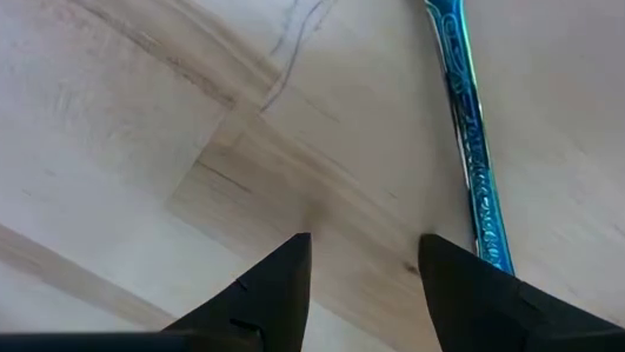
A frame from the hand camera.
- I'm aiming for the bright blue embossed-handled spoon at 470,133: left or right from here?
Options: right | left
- right
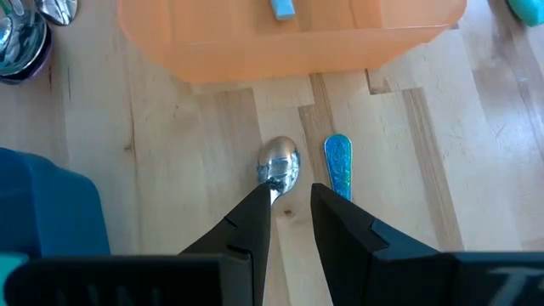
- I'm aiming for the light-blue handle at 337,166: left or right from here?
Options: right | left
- right
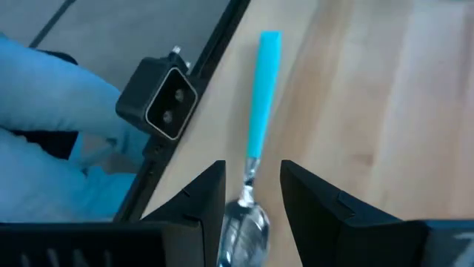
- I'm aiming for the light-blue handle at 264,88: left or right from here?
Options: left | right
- right
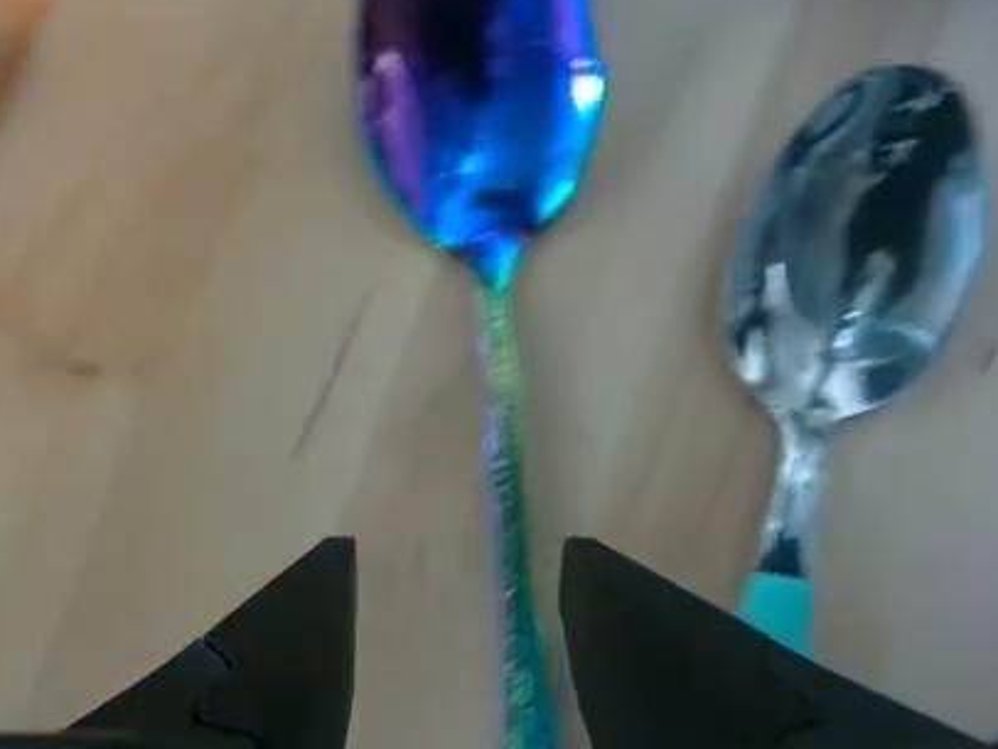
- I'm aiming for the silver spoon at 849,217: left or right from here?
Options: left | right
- right
